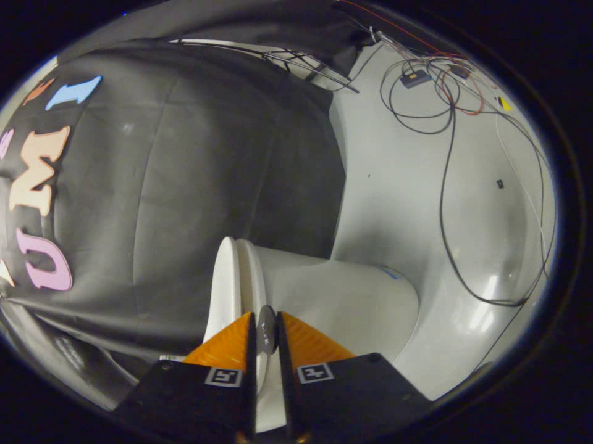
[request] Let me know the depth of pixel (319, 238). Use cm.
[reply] 58.8 cm.
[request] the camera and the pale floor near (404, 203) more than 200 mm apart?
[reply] Yes.
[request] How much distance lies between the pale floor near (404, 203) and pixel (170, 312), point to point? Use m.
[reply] 0.759 m.
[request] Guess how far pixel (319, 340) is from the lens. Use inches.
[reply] 3.7 in.
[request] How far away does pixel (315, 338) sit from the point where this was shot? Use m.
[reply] 0.095 m.
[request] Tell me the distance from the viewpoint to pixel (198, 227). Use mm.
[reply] 480 mm.
